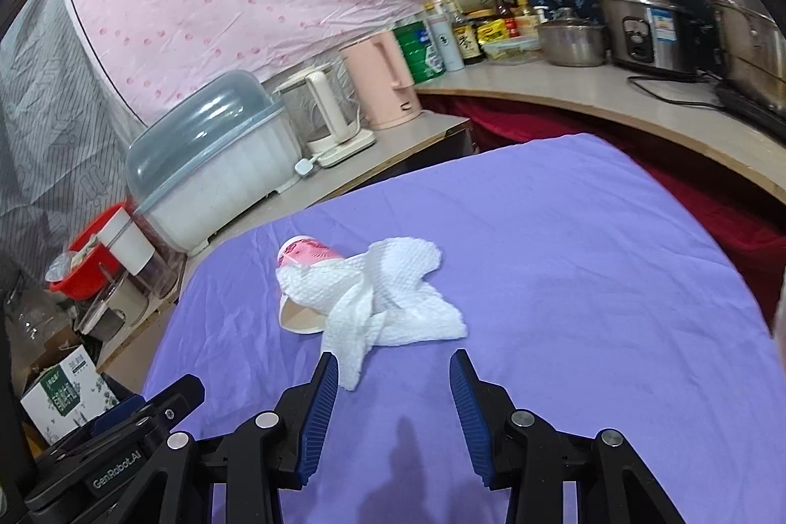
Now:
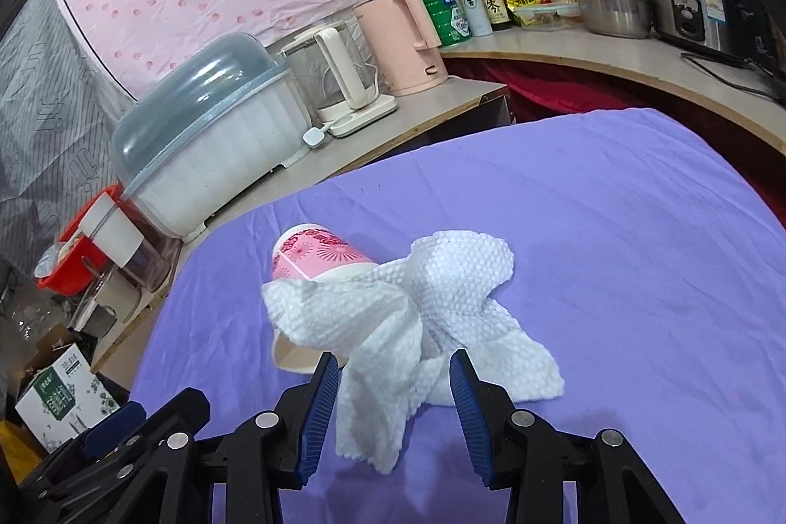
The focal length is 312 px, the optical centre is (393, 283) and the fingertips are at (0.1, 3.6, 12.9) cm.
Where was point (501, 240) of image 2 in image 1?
[431, 243]
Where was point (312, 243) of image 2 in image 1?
[306, 247]
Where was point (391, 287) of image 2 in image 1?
[354, 269]
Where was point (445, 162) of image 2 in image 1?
[406, 190]
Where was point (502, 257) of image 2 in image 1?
[431, 254]
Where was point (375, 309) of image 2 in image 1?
[344, 281]
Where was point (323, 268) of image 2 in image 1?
[314, 261]
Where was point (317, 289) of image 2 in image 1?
[310, 270]
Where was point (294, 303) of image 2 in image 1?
[296, 278]
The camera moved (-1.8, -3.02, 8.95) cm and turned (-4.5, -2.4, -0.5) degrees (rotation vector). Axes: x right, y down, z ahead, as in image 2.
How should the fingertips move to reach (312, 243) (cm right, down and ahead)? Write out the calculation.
In image 1: (306, 247)
Lens distortion: small
With the camera's turn undone = (306, 247) rotated by (4.5, 2.4, 0.5) degrees = (319, 222)
Parallax in y = 222 - 243 = -21 px
Pixels from centre = 222 - 283 = -61 px
Depth = (focal length * move down - pixels from centre * move ahead) / parallax = (312 * (-3.02) - (-61) * 8.95) / (-21) = (-942.24 - (-545.95)) / (-21) = -396.29 / (-21) = 18.9 cm
Right of the camera: about -5.1 cm
Down from the camera: about -2.5 cm
Offset = (right, down, depth) - fingertips = (-5.1, -2.5, 18.9) - (0.1, 3.6, 12.9) = (-5.2, -6.1, 6.0) cm
Is that point where the fingertips would close? no
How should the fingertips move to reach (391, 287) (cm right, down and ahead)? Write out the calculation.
In image 1: (354, 269)
Lens distortion: small
With the camera's turn undone = (354, 269) rotated by (4.5, 2.4, 0.5) degrees = (367, 244)
Parallax in y = 244 - 287 = -43 px
Pixels from centre = 244 - 283 = -39 px
Depth = (focal length * move down - pixels from centre * move ahead) / parallax = (312 * (-3.02) - (-39) * 8.95) / (-43) = (-942.24 - (-349.05)) / (-43) = -593.19 / (-43) = 13.8 cm
Right of the camera = (x - centre x) * depth / focal length = (391 - 393) * 13.8 / 312 = -0.1 cm
Down from the camera = (y - centre y) * depth / focal length = (287 - 283) * 13.8 / 312 = 0.2 cm
Offset = (right, down, depth) - fingertips = (-0.1, 0.2, 13.8) - (0.1, 3.6, 12.9) = (-0.2, -3.4, 0.9) cm
Is that point where the fingertips would close? no
